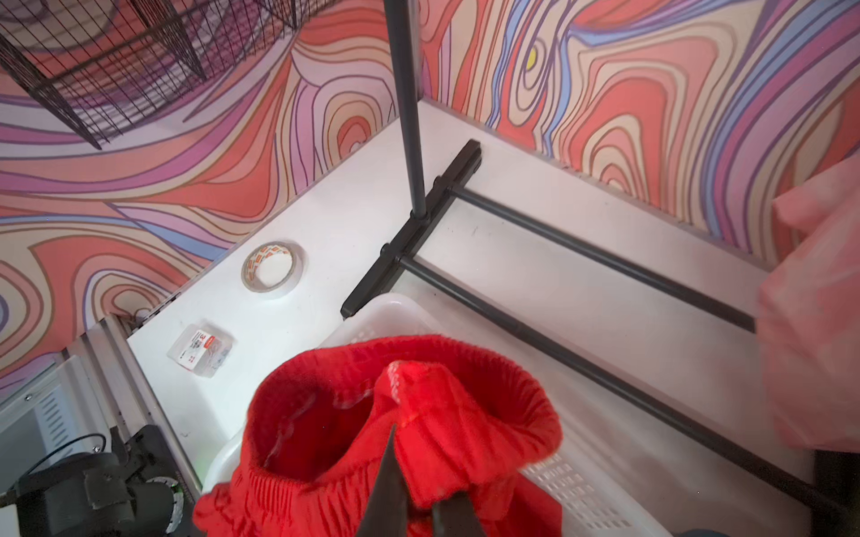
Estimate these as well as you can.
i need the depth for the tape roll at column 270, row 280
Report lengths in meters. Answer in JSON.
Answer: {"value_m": 0.504}
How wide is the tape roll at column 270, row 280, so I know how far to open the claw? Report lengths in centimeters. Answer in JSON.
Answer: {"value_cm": 10.4}
